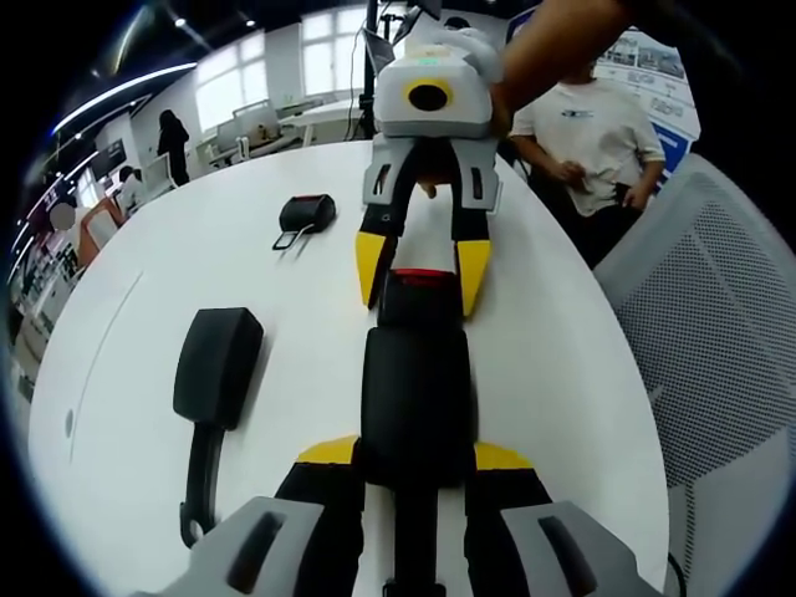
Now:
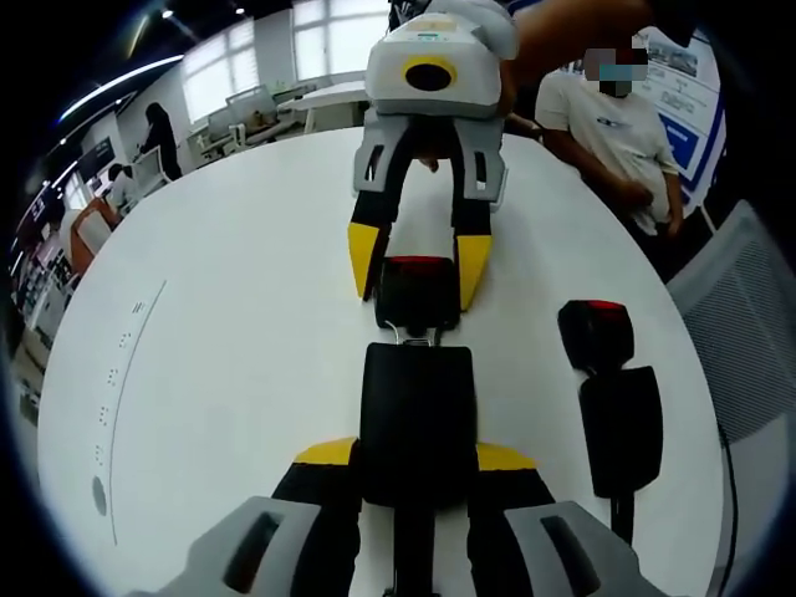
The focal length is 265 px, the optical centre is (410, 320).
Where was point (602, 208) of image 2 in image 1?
[532, 202]
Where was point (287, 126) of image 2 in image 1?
[289, 141]
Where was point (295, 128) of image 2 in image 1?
[296, 143]
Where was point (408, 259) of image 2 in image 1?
moved
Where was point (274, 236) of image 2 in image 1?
[212, 240]
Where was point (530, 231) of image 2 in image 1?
[409, 225]
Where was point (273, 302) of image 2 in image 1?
[193, 285]
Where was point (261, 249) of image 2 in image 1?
[201, 249]
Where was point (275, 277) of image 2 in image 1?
[200, 269]
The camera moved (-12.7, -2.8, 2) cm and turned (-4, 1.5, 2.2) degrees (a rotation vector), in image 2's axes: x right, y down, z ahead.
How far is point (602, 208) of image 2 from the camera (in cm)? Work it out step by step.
Match in image 1: (532, 202)
Lens distortion: too large to triangulate
Depth by eye ≈ 28.9 cm
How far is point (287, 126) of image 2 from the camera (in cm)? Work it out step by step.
Match in image 1: (289, 141)
Lens distortion: too large to triangulate
Depth by eye ≈ 148.6 cm
